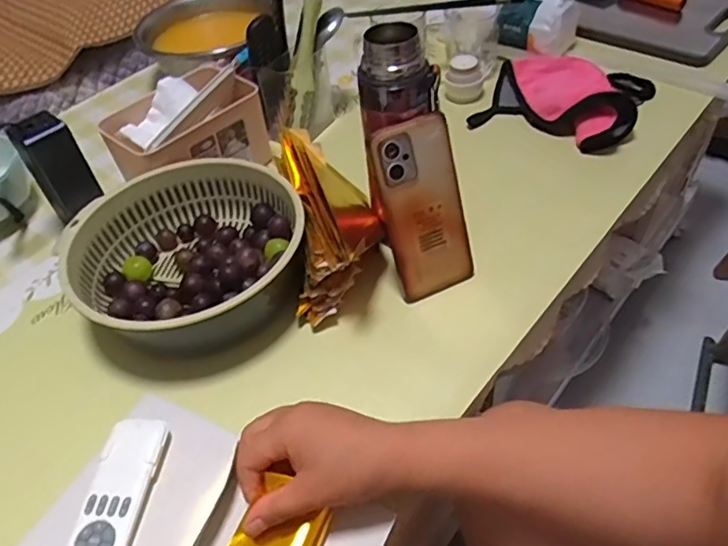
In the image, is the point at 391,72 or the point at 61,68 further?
the point at 61,68

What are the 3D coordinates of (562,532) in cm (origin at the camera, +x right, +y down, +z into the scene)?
(13.0, 17.0, 37.8)

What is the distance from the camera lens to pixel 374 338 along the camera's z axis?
0.539 meters

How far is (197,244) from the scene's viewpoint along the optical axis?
62.0cm

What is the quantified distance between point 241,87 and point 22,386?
409mm

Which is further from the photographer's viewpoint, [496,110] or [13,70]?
[13,70]

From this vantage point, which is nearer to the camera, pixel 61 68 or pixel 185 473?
pixel 185 473

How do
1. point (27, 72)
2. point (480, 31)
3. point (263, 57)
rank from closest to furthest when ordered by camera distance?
point (263, 57) → point (480, 31) → point (27, 72)

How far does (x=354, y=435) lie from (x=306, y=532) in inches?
3.09

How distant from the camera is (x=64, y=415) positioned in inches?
20.30

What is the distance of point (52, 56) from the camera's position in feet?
4.083

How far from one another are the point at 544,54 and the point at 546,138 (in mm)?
161

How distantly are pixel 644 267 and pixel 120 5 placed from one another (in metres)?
1.292

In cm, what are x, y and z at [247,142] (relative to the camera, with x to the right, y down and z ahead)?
(-14.1, -15.7, 69.4)

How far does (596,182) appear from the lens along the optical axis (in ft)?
2.278

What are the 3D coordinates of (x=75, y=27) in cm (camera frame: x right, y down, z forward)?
(-65.6, -55.8, 131.1)

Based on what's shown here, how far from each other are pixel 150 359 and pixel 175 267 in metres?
0.115

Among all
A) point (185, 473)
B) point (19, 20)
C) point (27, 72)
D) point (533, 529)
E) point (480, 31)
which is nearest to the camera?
point (533, 529)

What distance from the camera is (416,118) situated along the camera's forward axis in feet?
1.585

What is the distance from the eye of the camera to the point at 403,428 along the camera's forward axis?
0.406m

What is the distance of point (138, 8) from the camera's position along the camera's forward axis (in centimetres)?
137.5

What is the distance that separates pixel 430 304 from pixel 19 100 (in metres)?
1.102

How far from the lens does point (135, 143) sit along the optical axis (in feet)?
2.158
